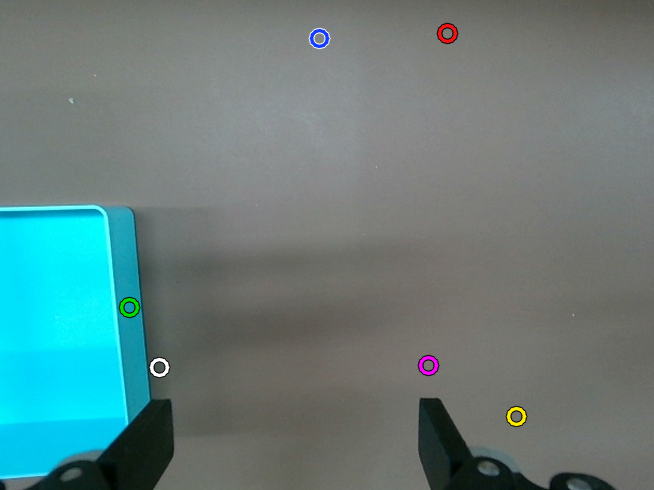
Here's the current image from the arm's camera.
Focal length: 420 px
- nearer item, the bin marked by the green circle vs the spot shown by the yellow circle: the bin marked by the green circle
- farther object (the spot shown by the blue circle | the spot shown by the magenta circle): the spot shown by the magenta circle
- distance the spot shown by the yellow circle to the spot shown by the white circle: 54.3 cm
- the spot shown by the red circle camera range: 53.9 cm
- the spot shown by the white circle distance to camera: 58.6 cm
